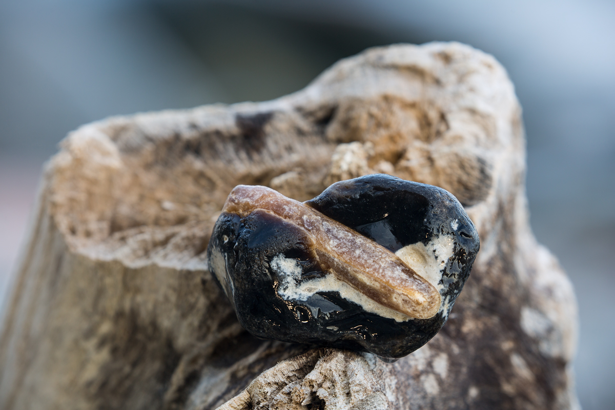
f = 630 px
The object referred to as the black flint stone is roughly 6.2 cm long.
